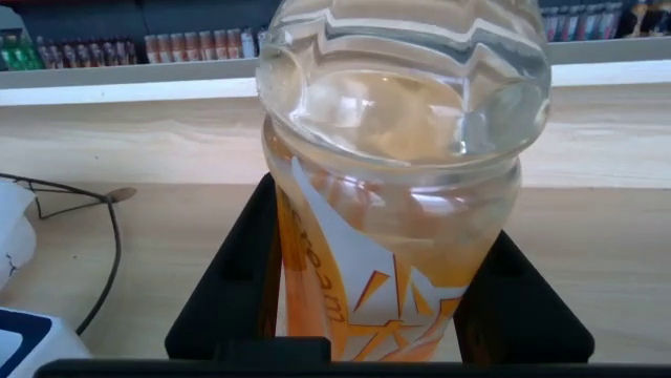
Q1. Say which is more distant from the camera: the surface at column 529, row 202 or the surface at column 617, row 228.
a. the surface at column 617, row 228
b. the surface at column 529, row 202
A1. b. the surface at column 529, row 202

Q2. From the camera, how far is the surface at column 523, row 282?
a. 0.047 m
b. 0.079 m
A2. b. 0.079 m

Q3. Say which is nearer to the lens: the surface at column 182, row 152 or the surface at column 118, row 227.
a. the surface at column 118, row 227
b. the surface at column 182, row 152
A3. a. the surface at column 118, row 227

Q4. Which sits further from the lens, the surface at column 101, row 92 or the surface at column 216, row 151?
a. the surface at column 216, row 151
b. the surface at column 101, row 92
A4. a. the surface at column 216, row 151

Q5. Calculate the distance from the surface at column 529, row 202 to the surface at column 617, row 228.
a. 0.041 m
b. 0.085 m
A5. b. 0.085 m

